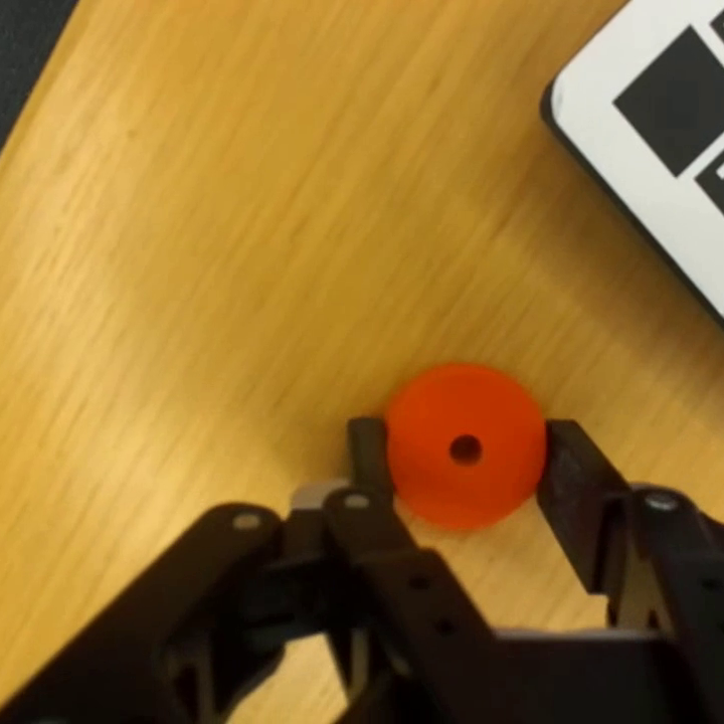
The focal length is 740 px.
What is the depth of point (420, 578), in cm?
9.7
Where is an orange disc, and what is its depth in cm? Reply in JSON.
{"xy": [465, 415], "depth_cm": 15.6}
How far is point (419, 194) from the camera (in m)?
0.165
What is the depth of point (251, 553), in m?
0.109
